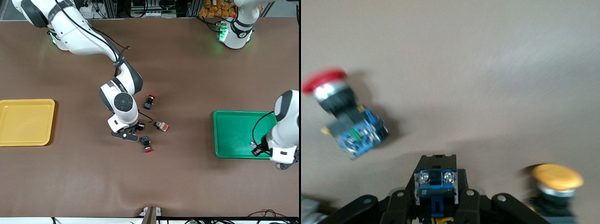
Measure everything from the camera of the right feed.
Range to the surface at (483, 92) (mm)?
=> ~185 mm
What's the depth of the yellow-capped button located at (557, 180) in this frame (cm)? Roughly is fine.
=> ~16 cm
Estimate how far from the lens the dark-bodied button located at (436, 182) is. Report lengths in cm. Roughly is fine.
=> ~12 cm
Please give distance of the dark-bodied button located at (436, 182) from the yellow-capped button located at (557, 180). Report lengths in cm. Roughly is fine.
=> ~12 cm
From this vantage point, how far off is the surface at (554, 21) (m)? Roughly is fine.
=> ~0.18 m
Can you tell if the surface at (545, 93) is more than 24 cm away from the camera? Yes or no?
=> No
